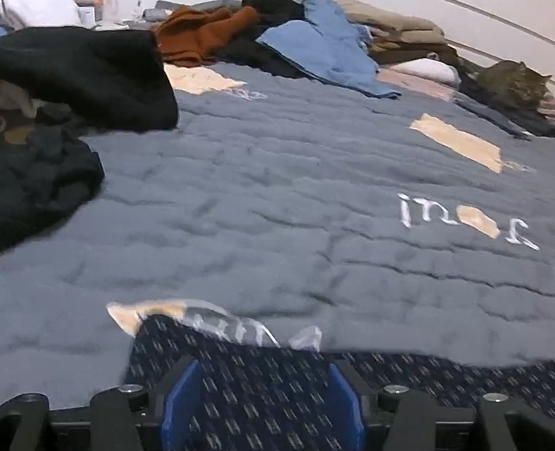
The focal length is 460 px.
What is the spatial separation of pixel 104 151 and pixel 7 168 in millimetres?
141

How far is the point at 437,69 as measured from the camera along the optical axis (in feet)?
4.687

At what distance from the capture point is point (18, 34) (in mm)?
557

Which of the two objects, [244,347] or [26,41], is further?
[26,41]

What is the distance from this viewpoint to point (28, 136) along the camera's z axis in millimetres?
392

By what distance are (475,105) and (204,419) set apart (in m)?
1.250

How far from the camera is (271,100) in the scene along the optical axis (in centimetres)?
80.5

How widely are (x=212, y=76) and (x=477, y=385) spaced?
31.27 inches

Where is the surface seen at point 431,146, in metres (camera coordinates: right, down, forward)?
(0.274, -0.142, 0.783)

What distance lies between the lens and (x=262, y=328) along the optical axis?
0.998 ft

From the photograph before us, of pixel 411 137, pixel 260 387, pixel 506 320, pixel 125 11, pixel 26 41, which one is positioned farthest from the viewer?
pixel 125 11

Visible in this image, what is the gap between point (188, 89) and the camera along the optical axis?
0.774 m

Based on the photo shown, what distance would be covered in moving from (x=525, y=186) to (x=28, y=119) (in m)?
0.780

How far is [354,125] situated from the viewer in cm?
77.8

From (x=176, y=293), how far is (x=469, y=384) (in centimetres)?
21.0

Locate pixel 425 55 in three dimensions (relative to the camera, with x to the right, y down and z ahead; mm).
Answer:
(514, -597, 1473)

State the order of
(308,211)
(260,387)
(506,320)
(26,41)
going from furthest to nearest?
1. (26,41)
2. (308,211)
3. (506,320)
4. (260,387)

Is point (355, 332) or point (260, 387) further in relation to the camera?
point (355, 332)

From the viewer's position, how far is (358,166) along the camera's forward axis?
23.55 inches

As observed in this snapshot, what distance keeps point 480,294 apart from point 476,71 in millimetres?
1442

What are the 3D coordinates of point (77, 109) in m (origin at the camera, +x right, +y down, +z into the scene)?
(-0.232, -0.139, 0.491)

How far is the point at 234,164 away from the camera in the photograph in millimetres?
515

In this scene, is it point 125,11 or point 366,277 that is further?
point 125,11
